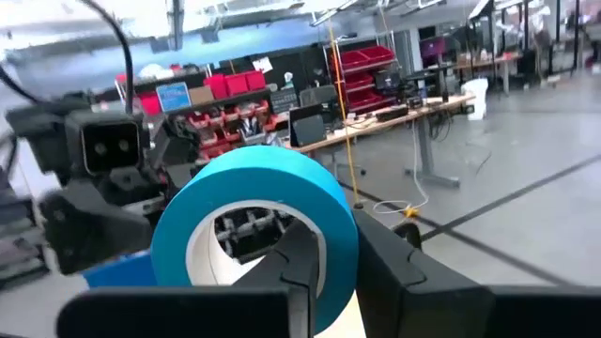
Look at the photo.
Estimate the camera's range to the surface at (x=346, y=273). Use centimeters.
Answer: About 8.7 centimeters.
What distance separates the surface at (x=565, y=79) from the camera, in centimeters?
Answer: Its depth is about 473.1 centimeters.
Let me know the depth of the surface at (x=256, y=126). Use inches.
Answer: That's 83.5 inches.
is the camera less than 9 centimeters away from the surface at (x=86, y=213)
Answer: no
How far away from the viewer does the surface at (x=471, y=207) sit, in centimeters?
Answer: That's 237.8 centimeters.
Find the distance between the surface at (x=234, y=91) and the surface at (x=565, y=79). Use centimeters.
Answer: About 539.9 centimeters, straight-line.
